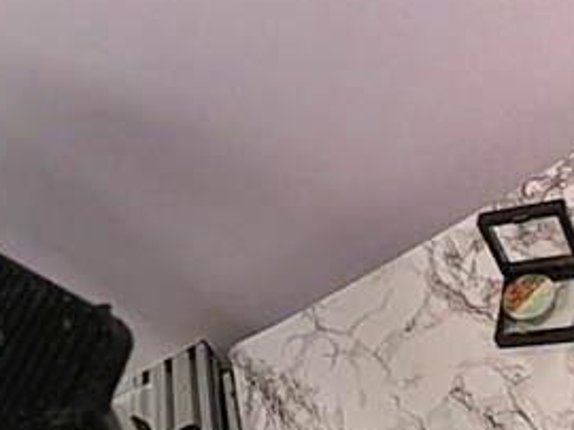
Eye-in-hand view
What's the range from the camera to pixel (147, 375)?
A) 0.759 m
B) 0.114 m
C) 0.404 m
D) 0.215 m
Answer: A)
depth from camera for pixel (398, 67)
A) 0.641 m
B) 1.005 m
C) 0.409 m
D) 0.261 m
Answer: A)
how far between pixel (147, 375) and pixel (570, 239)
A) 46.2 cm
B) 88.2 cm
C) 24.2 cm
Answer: A)
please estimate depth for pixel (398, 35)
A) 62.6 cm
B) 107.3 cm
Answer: A)
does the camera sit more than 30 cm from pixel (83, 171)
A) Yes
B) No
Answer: A)
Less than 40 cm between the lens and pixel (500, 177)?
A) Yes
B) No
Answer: B)
